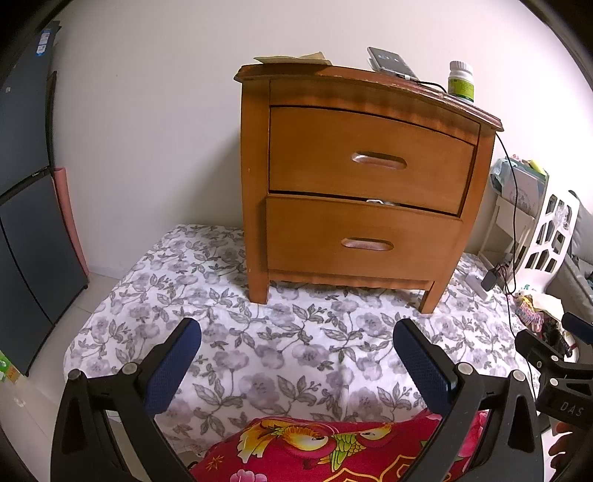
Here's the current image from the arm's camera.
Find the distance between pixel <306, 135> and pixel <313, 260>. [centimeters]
Approx. 23 cm.
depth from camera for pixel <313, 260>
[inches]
Approx. 17 in.
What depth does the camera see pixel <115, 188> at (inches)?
Approx. 31 in.
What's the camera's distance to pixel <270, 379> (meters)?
Approx. 0.36 m.
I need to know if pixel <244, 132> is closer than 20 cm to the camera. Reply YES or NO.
NO.
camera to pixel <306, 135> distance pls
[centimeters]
Approx. 33 cm.
